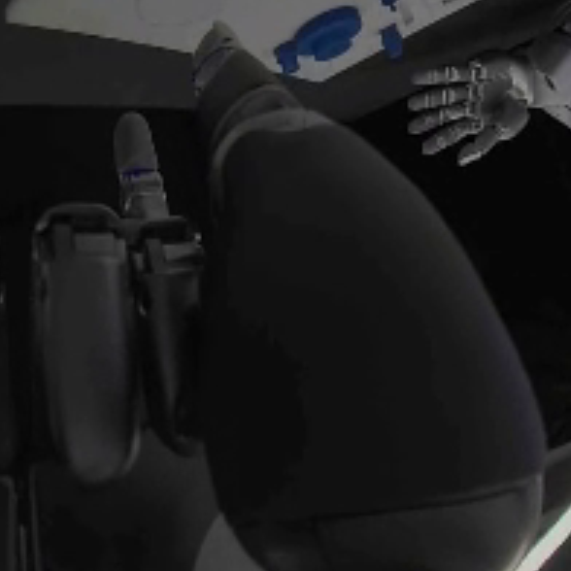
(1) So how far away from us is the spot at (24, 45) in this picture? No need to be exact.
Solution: 18 cm
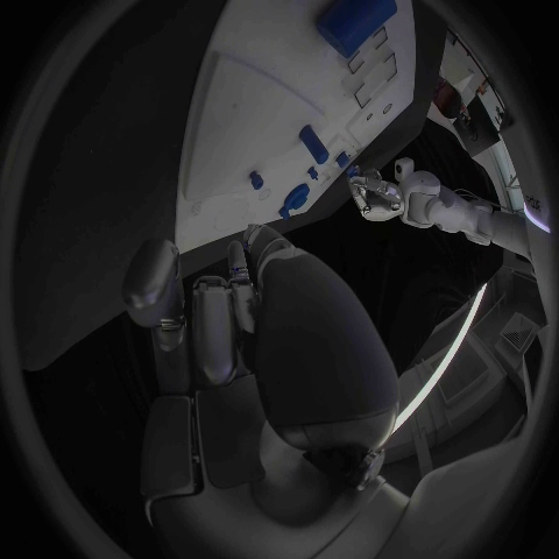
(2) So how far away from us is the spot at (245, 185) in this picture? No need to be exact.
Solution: 17 cm
